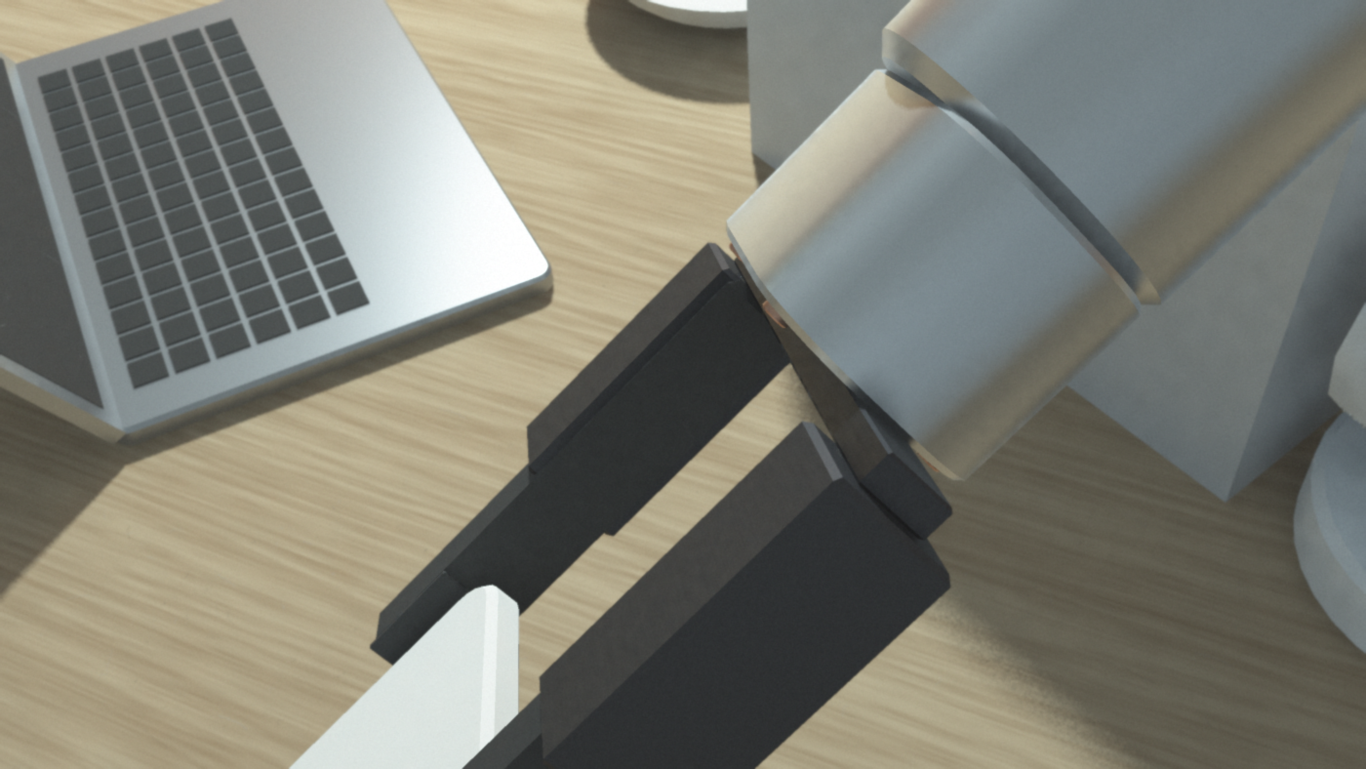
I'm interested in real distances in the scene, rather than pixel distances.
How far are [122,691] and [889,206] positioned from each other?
468mm

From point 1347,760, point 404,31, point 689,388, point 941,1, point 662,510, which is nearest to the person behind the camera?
point 941,1

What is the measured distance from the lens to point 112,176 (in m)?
0.77

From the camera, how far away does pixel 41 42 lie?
0.88m

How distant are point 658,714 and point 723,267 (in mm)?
105

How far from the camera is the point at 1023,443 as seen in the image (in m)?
0.63

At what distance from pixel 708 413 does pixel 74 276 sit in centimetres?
53.1

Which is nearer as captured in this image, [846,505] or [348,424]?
[846,505]

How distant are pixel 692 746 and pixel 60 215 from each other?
0.65m

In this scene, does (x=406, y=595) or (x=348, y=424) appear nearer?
(x=406, y=595)

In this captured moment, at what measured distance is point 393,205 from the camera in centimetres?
74.1

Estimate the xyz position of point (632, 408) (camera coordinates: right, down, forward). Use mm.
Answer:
(-9, 4, 278)

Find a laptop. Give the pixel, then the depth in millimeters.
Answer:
(236, 213), 744 millimeters

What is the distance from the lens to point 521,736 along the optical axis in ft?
0.68

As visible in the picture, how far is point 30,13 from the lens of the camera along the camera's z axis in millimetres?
896

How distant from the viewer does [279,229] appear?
0.73 m

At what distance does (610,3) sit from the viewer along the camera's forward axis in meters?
0.87

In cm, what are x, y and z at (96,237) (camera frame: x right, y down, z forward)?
(-29.0, -7.3, 73.6)
